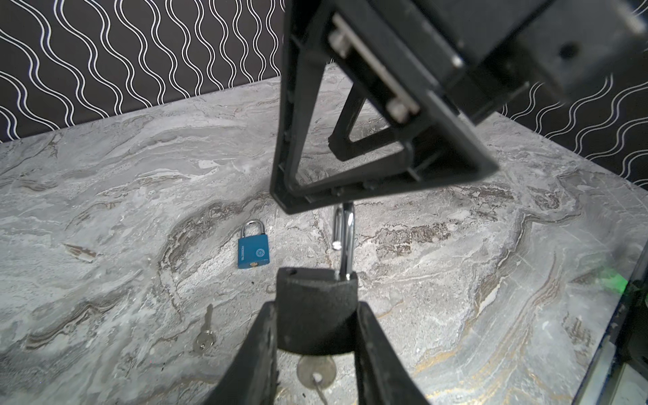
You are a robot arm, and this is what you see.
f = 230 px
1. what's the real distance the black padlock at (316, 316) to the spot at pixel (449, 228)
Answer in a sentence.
Measured in 3D, the distance from the black padlock at (316, 316) to the spot at pixel (449, 228) is 31.6cm.
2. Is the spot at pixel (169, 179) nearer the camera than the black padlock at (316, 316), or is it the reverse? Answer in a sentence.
Of the spot at pixel (169, 179) and the black padlock at (316, 316), the lower depth value goes to the black padlock at (316, 316).
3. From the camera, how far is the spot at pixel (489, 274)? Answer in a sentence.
The distance between the lens and the spot at pixel (489, 274) is 29.4cm.
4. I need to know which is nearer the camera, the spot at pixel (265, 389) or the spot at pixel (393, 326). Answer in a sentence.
Out of the spot at pixel (265, 389) and the spot at pixel (393, 326), closest to the camera is the spot at pixel (265, 389).
